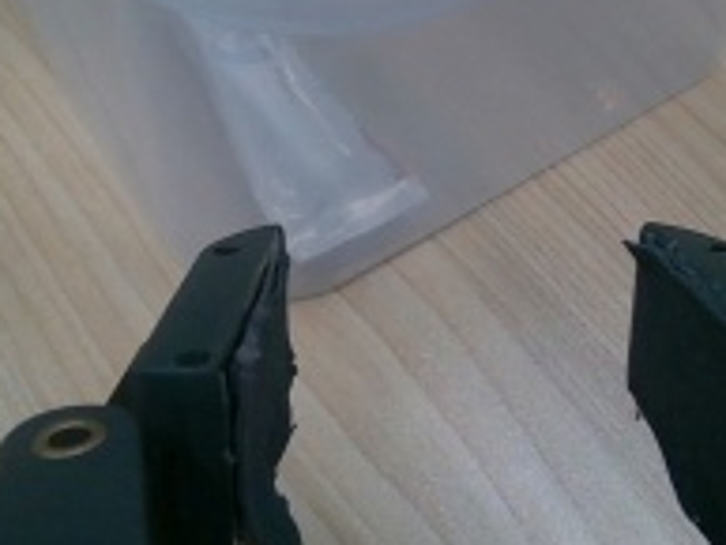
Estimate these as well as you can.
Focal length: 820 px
Estimate the true distance between point (x=400, y=287) and point (x=118, y=65). [inches] -> 3.4 inches
Pick the nearer of point (x=35, y=257) and point (x=295, y=16). -> Point (x=295, y=16)
Which one is more in the foreground, point (x=449, y=310) or point (x=276, y=249)? -> Point (x=276, y=249)
What distance is point (x=400, y=287) from the camera at? [inches] -> 7.3 inches
Is point (x=592, y=400) less than 3 inches out from the lens? True or false? -> False
So how far away from us is point (x=118, y=65) in this picture? [inches] -> 7.8 inches
